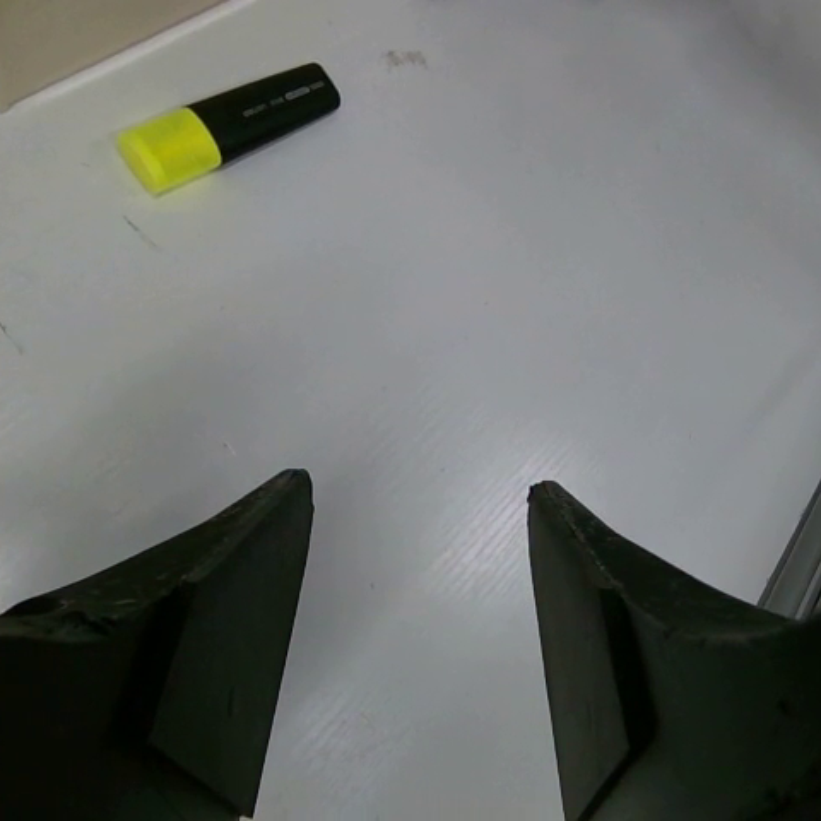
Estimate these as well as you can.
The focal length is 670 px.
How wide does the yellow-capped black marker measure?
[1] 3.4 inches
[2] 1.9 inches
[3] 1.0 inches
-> 3
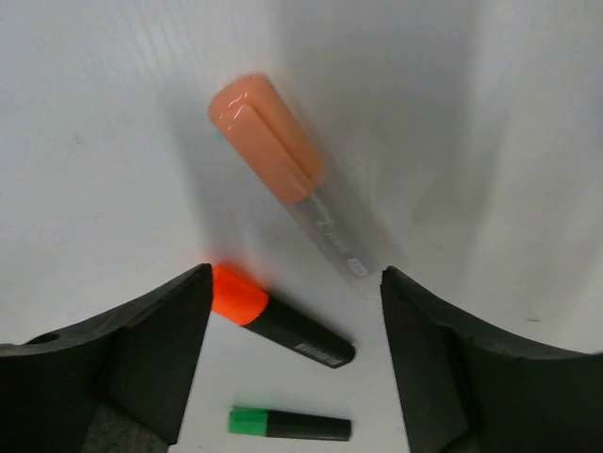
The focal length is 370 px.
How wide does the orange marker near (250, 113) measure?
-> 0.8 inches
